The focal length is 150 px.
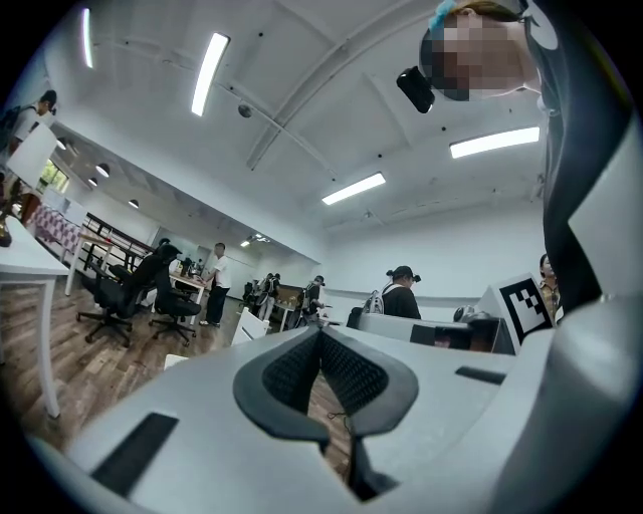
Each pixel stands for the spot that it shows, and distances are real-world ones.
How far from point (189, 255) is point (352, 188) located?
19.497 ft

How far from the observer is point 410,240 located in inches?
111.30

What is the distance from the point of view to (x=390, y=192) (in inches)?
106.62

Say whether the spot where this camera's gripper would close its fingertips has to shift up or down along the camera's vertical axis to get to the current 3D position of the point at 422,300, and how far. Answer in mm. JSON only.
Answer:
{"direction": "down", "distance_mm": 806}

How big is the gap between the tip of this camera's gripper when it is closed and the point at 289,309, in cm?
397.2

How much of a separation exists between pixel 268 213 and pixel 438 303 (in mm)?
3831

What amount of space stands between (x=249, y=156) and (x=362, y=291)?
147.50 inches

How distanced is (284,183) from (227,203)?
1405 millimetres

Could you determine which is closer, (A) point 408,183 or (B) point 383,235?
(A) point 408,183

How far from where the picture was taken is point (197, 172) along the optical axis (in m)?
2.258

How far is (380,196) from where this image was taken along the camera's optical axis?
2.884 metres

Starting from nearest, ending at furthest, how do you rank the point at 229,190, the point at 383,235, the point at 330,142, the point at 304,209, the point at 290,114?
the point at 290,114 → the point at 330,142 → the point at 229,190 → the point at 383,235 → the point at 304,209

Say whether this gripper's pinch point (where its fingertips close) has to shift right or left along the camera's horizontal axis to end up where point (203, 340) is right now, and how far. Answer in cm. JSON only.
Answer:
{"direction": "left", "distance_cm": 166.9}

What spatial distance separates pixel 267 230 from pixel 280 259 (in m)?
2.799

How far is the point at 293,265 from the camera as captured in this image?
5205 millimetres

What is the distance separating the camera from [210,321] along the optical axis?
2432 millimetres

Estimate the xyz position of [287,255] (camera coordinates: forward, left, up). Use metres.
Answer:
(5.696, 1.201, -0.096)

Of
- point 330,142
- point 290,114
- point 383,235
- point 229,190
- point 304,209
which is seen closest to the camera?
point 290,114

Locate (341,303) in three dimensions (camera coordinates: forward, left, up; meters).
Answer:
(3.477, -0.521, -1.215)

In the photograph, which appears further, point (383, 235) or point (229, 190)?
point (383, 235)

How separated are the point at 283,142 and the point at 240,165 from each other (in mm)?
1234

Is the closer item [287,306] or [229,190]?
[229,190]

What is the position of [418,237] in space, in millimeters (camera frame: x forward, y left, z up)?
(2726, -2005, 315)

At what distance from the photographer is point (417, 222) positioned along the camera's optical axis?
2825 millimetres

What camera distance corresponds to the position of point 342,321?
10.717 feet

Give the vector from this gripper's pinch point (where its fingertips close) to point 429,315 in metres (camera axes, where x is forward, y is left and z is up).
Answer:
(2.058, -1.904, -1.039)

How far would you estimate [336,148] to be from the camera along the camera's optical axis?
88.42 inches
